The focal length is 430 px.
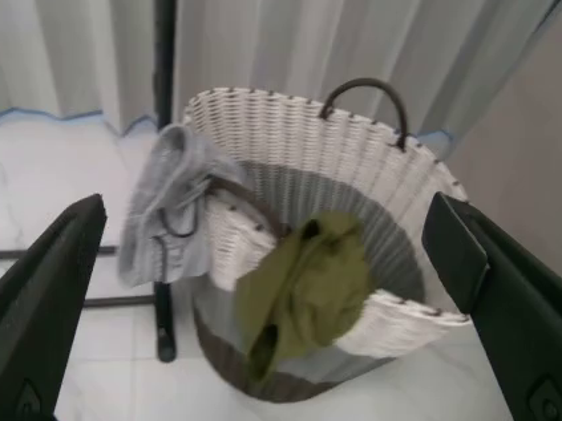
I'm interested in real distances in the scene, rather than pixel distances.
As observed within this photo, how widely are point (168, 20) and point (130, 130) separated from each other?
82.9cm

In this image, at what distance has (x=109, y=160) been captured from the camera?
1206mm

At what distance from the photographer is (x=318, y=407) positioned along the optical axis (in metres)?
0.842

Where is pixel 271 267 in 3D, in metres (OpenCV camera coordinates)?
(-0.012, 0.062, 0.469)

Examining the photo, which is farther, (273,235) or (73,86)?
(73,86)

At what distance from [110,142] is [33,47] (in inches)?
12.93

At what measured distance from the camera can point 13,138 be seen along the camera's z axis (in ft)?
3.880

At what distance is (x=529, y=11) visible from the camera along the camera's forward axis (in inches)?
52.12

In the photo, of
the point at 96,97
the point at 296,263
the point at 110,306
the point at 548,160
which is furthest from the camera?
the point at 96,97

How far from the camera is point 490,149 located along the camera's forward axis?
1.296m

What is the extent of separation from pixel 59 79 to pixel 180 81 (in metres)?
0.355

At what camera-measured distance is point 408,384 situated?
3.025 feet

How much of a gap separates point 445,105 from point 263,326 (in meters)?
1.303

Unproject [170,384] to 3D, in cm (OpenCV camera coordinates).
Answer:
(-21.5, 33.7, 80.4)

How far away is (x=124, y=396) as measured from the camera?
30.20 inches

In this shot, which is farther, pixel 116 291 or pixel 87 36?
pixel 87 36

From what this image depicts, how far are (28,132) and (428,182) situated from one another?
1.133 m

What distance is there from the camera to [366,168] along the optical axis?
763 millimetres

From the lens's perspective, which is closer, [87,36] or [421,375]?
[421,375]

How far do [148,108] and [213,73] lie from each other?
0.230 m

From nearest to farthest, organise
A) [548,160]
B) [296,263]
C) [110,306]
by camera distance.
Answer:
[296,263], [110,306], [548,160]

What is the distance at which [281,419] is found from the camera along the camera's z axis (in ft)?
2.655

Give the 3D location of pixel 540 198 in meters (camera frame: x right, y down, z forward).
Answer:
(0.643, -0.029, 1.146)
